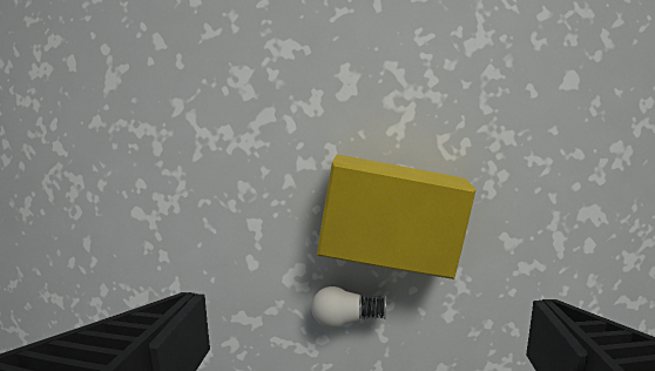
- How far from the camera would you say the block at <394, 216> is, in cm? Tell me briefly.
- The block at <394, 216> has a depth from the camera of 19.3 cm.
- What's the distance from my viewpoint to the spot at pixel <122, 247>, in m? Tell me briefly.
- From the lens, the spot at pixel <122, 247> is about 0.236 m away.
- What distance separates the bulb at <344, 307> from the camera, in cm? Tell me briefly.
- The bulb at <344, 307> has a depth from the camera of 21.3 cm.
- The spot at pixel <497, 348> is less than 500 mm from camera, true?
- Yes.
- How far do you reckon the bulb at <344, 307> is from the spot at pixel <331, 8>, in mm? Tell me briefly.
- The distance of the bulb at <344, 307> from the spot at pixel <331, 8> is about 131 mm.
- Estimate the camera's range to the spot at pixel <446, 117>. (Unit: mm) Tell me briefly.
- From the viewpoint of this photo, the spot at pixel <446, 117> is 209 mm away.
